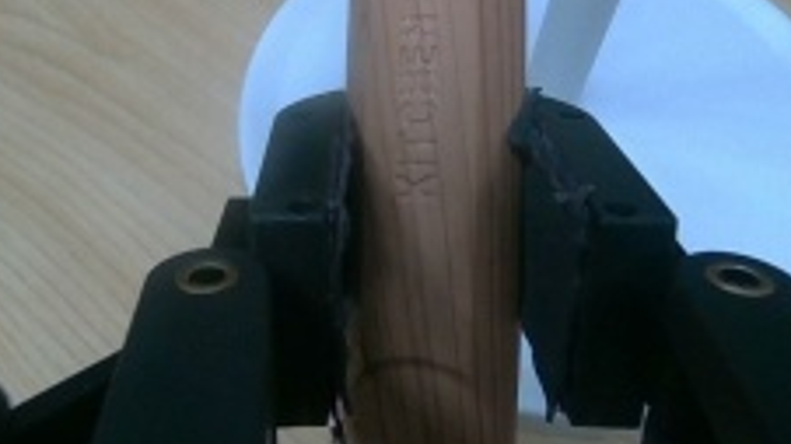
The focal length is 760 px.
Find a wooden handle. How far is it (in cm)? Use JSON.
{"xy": [435, 57], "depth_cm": 9.1}
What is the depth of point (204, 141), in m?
0.268
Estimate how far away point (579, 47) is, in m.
0.225
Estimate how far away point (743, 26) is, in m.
0.282
